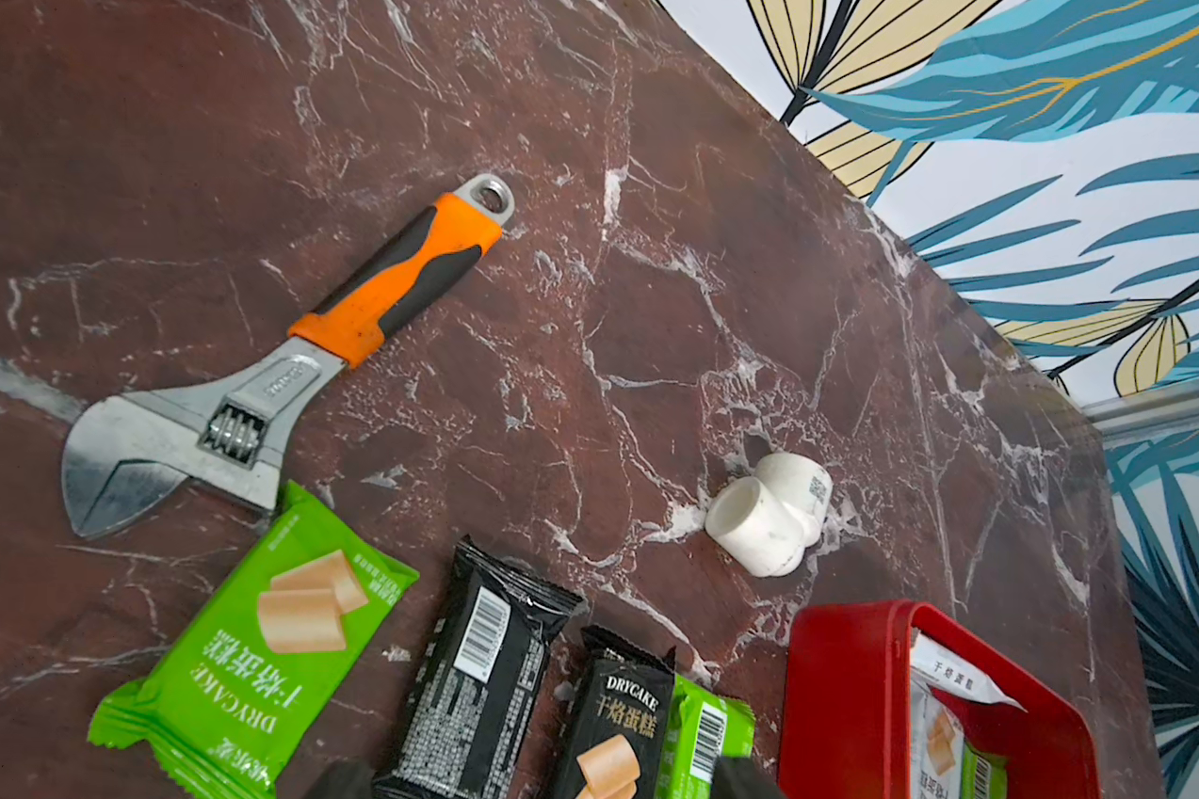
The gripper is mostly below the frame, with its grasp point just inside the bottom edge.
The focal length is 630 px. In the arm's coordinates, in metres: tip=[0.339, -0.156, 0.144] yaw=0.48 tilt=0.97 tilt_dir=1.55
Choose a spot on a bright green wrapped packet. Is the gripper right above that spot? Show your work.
Bright green wrapped packet: pixel (262, 656)
Going straight down, the gripper lands at: (309, 728)
Gap right in the picture: about -0.015 m
Gap up in the picture: about 0.019 m
Picture right, in the arm's axes = (cos(yaw), sin(yaw)) = (cos(0.48), sin(0.48)) = (0.887, 0.462)
Picture up, in the arm's axes = (-sin(yaw), cos(yaw)) = (-0.462, 0.887)
Move = gap right * picture right + gap up * picture up = -0.015 * (0.887, 0.462) + 0.019 * (-0.462, 0.887) = (-0.022, 0.010) m
New position = tip + move = (0.339, -0.156) + (-0.022, 0.010) = (0.317, -0.146) m
Length of the move = sqrt((-0.022)^2 + 0.010^2) = 0.024 m
Lined up (within 0.02 m)? 0.024 >= 0.02, so no
